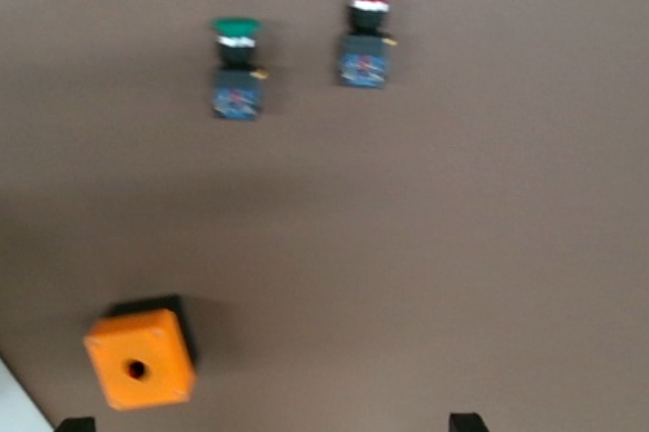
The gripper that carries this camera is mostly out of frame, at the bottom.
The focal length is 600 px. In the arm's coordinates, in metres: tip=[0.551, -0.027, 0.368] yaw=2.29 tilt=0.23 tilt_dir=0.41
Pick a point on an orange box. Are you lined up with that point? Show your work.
Orange box: at (141, 344)
Going straight down, the gripper lands at: (327, 132)
Offset right in the picture ≈ -0.163 m
Offset up in the picture ≈ -0.179 m
Picture right, in the arm's axes = (cos(yaw), sin(yaw)) = (cos(2.29), sin(2.29)) = (-0.659, 0.752)
Picture up, in the arm's axes = (-sin(yaw), cos(yaw)) = (-0.752, -0.659)
Move = offset right * picture right + offset up * picture up = -0.163 * (-0.659, 0.752) + (-0.179) * (-0.752, -0.659) = (0.242, -0.005) m
Target = tip + move = (0.551, -0.027) + (0.242, -0.005) = (0.793, -0.032) m
Length of the move = sqrt(0.242^2 + (-0.005)^2) = 0.242 m
Lined up (within 0.02 m)? 0.242 >= 0.02, so no
